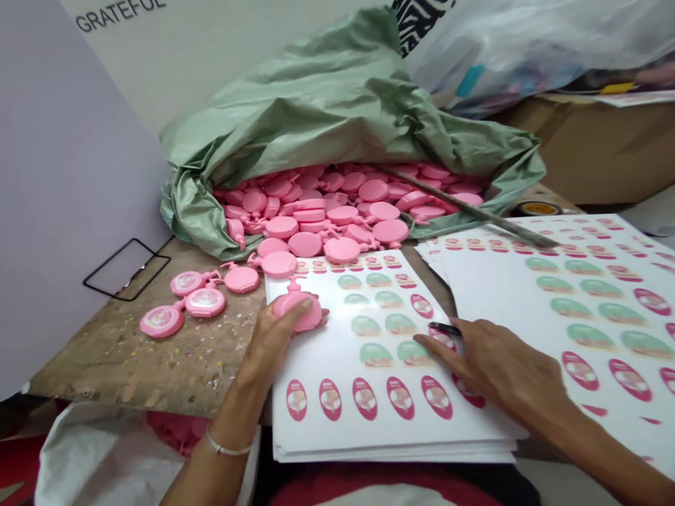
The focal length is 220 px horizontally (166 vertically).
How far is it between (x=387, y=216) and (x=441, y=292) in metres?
0.21

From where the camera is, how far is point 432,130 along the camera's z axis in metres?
0.49

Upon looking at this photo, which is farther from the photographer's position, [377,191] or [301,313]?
[377,191]

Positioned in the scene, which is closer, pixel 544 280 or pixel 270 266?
pixel 270 266

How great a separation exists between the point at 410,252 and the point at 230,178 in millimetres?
450

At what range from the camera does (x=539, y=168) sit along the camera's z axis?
0.54m

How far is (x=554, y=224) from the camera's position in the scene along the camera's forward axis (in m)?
0.55

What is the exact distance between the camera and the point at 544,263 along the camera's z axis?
0.47 m

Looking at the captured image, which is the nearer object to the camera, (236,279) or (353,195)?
(236,279)

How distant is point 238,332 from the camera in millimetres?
334

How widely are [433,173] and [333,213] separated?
28.9 centimetres

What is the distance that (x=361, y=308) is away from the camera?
36.5 centimetres

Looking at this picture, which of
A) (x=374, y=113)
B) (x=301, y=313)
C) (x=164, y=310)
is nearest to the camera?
(x=301, y=313)

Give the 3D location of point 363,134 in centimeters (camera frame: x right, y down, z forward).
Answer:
(4.3, -29.8, 44.2)

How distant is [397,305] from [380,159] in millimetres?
413

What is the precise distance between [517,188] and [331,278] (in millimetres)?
420

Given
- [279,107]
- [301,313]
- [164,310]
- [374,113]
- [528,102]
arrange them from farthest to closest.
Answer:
[528,102], [374,113], [279,107], [164,310], [301,313]

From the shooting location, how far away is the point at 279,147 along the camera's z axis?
39.3cm

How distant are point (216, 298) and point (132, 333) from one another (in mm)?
176

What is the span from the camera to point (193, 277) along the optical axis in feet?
1.23

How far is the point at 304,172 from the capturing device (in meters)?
0.58

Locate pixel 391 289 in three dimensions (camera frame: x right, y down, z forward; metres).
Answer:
(0.080, 0.080, 0.396)

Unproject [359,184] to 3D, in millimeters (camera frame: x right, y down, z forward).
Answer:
(46, -227, 578)
